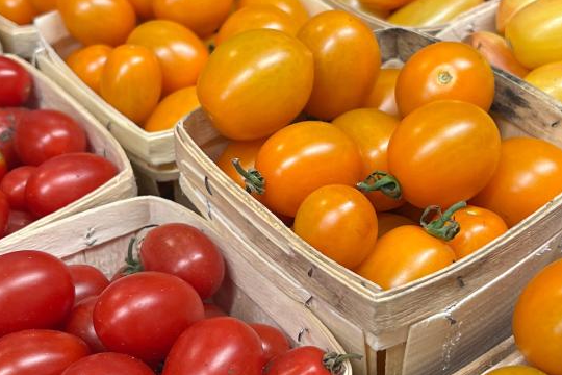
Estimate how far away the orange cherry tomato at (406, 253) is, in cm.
27.4
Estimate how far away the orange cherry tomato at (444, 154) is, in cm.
28.2
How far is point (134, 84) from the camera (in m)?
0.381
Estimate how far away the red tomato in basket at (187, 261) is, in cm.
30.0
